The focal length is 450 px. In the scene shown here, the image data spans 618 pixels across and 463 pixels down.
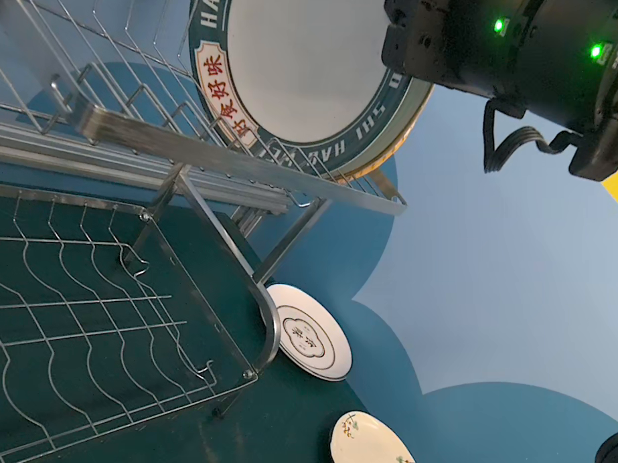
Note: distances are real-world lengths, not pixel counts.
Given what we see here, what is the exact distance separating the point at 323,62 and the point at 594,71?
0.788ft

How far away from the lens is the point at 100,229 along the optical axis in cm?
63.2

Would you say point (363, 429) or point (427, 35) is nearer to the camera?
point (427, 35)

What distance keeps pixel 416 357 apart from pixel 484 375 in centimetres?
12.6

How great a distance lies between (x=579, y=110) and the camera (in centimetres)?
19.6

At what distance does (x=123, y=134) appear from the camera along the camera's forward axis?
18.6 centimetres

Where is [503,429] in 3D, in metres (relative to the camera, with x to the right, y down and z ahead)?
(0.335, 0.314, 0.688)

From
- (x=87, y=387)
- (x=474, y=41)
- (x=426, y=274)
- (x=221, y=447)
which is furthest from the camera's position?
(x=426, y=274)

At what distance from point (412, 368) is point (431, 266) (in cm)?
17.9

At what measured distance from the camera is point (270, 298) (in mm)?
505

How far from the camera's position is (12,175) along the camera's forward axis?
0.57m

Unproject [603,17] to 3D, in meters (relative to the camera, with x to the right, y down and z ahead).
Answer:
(0.122, -0.081, 0.191)

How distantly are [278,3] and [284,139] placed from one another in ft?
0.31

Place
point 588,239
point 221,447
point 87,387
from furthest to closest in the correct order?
point 588,239
point 221,447
point 87,387

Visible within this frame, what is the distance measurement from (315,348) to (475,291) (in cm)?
29.2

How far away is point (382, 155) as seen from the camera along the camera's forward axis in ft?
1.18

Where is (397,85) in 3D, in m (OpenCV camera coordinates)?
(0.069, -0.098, 0.364)

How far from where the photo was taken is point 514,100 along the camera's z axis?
0.767 feet

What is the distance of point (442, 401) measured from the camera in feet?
2.46

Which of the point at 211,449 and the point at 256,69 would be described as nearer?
the point at 256,69

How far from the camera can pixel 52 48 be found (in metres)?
0.18

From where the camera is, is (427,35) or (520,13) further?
(427,35)

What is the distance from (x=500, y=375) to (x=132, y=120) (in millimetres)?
693
